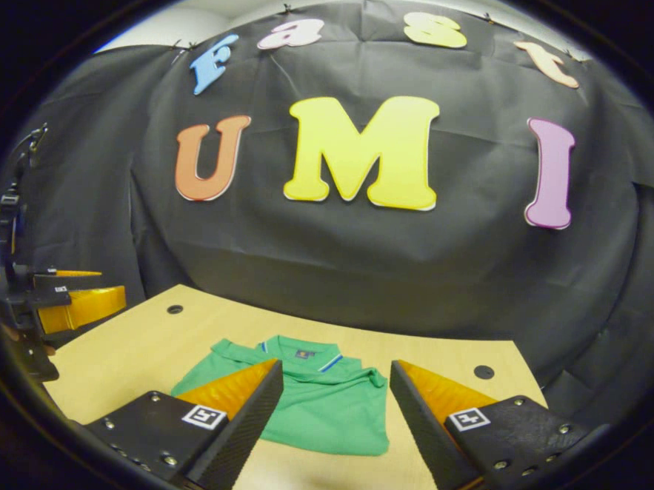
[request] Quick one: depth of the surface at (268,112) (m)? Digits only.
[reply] 0.552
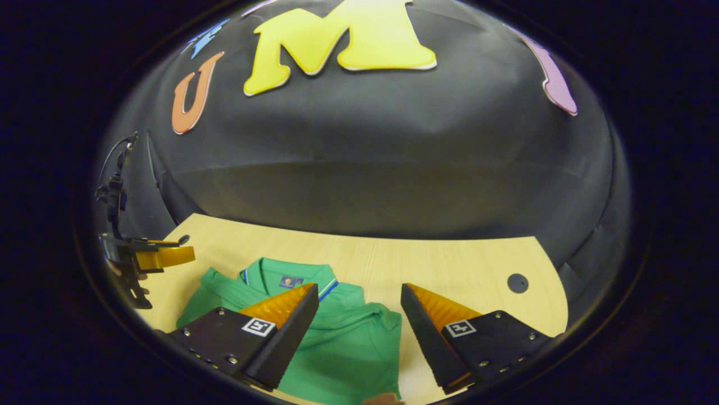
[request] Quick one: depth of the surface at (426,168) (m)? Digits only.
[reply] 0.264
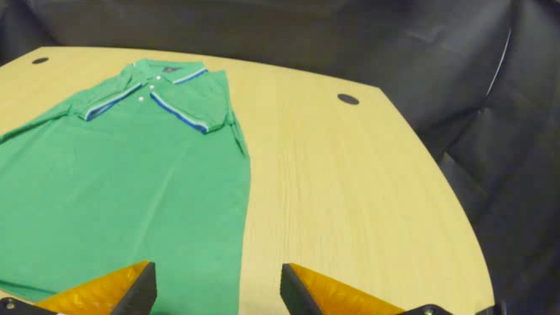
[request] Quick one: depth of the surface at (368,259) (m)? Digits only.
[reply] 0.273
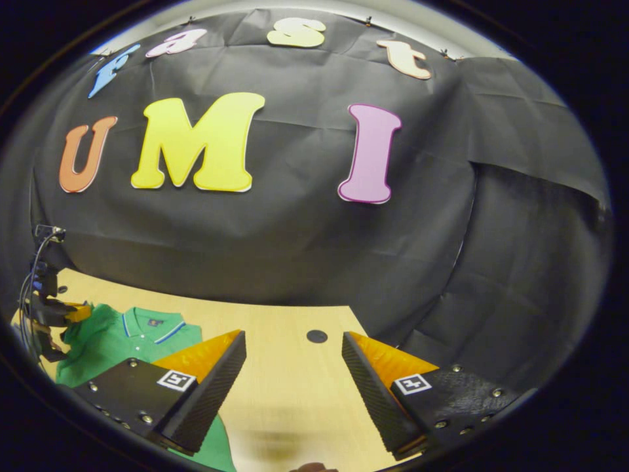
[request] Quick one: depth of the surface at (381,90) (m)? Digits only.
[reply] 0.464
